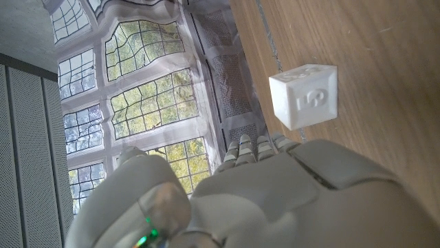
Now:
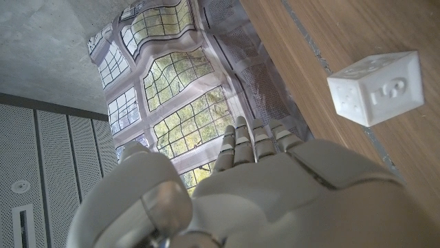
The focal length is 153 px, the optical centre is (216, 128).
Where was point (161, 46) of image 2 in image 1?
[131, 9]
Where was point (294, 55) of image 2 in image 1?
[260, 52]
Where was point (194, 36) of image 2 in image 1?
[170, 8]
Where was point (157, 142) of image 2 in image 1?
[113, 116]
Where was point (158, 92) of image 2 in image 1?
[120, 61]
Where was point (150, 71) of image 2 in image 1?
[114, 35]
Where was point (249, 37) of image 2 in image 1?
[227, 25]
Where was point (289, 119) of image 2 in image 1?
[250, 115]
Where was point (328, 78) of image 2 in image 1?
[270, 78]
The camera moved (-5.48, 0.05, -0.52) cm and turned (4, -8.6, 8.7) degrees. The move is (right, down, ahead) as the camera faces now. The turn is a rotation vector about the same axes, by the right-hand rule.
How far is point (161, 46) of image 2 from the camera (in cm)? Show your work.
Same point in image 1: (131, 9)
Lens distortion: small, but non-square pixels can throw off triangulation
Depth: about 66.4 cm
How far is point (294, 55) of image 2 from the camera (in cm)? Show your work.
Same point in image 1: (260, 52)
Lens distortion: small, but non-square pixels can throw off triangulation
Depth: about 38.8 cm
